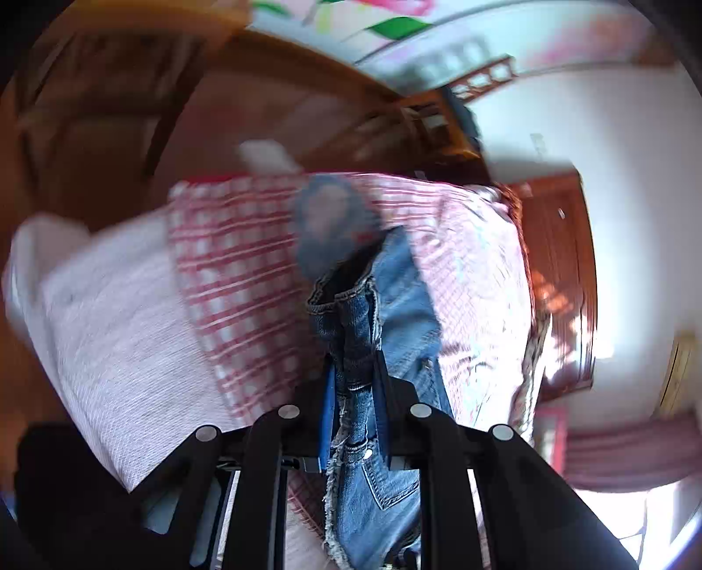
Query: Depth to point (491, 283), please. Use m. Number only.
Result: 0.652
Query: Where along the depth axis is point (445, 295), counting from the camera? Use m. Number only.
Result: 0.333
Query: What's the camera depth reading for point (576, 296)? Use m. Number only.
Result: 1.467
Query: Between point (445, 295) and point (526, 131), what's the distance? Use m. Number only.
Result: 1.874
